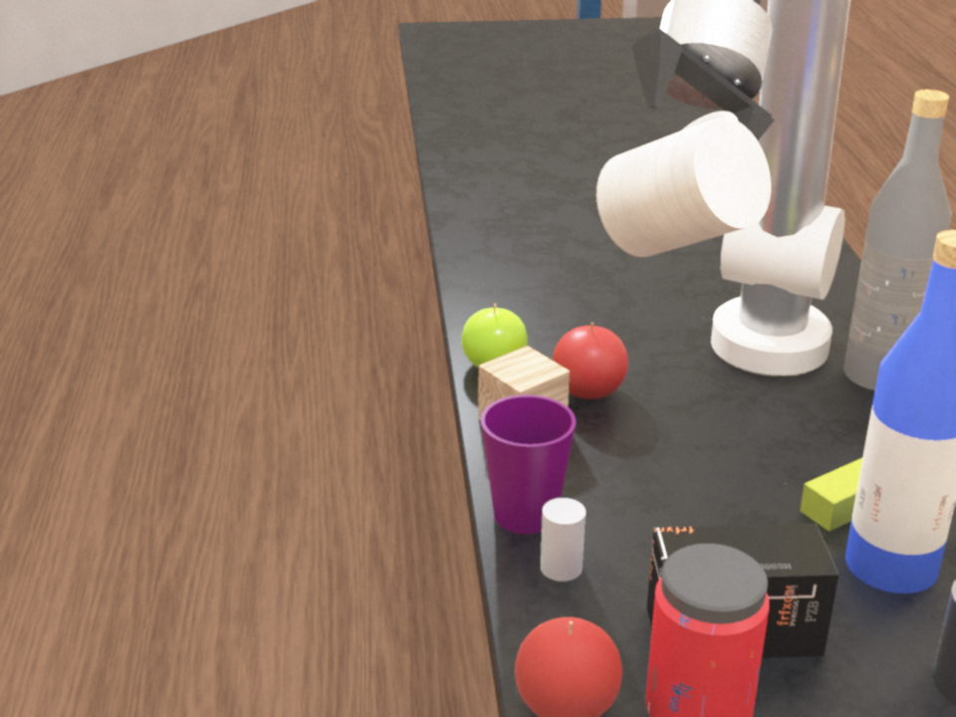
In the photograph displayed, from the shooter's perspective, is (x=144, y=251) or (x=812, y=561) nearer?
(x=812, y=561)

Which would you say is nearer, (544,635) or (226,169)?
(544,635)

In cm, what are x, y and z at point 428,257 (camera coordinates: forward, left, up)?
(312.3, 11.5, 23.5)

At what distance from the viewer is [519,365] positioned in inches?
50.63

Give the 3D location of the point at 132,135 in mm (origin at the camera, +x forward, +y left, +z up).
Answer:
(3784, 974, 628)

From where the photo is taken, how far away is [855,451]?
1273 millimetres

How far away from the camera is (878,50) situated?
14.782 ft

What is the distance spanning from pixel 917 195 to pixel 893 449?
33.6 centimetres

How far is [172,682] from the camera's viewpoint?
6.311 feet

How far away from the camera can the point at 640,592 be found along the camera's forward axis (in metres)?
1.095

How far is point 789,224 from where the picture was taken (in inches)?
52.13

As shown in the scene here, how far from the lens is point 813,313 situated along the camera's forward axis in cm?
143.7

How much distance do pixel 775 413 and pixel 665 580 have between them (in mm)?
459

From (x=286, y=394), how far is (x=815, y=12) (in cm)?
160.0

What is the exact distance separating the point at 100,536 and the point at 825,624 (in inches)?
58.86

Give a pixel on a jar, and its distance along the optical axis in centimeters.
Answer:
(707, 633), 89.4 centimeters

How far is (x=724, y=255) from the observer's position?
1361 mm

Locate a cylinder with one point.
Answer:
[563,539]

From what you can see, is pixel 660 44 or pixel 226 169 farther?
pixel 226 169
